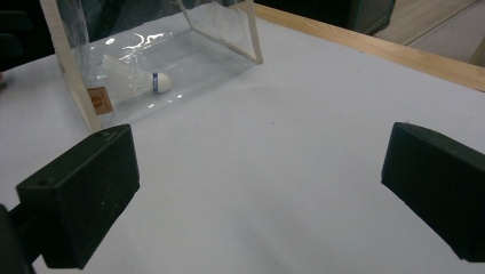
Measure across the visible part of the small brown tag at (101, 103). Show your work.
Actual size ~ 2.9 cm
Opposite edges: (96, 88), (105, 113)
Apparent size = sqrt((105 - 96)**2 + (113 - 88)**2) = 27 px
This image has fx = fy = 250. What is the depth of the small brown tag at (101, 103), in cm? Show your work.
Distance from the camera = focal length * actual size / apparent size = 250 * 2.9 / 27 = 26.9 cm
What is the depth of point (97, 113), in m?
0.275
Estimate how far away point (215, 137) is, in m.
0.273
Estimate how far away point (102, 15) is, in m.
0.423
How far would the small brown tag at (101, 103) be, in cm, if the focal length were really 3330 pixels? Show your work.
Distance from the camera = focal length * actual size / apparent size = 3330 * 2.9 / 27 = 357.7 cm
